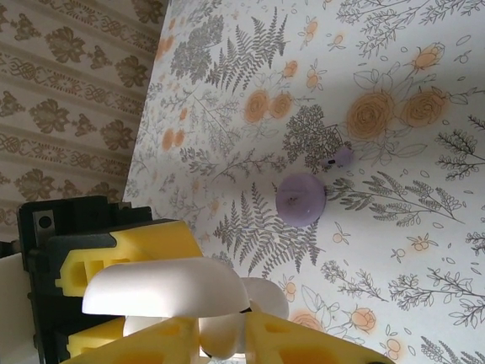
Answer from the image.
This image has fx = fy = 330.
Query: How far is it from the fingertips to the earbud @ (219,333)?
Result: I'd put it at 2 millimeters.
